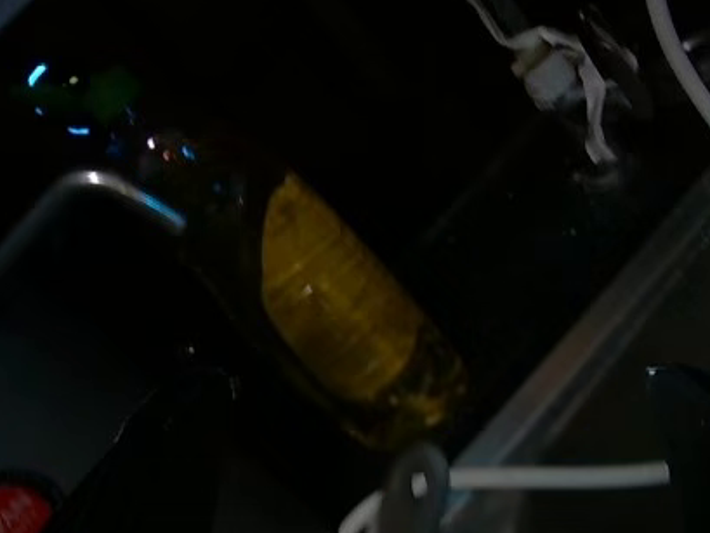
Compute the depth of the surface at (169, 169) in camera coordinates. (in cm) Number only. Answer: 34.7
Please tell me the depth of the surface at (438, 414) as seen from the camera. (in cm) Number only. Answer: 41.1
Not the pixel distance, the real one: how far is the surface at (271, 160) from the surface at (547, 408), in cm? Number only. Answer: 20.3
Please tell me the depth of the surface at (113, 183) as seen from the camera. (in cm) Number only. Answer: 22.0
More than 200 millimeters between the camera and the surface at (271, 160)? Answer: Yep
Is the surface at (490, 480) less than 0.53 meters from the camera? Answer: Yep
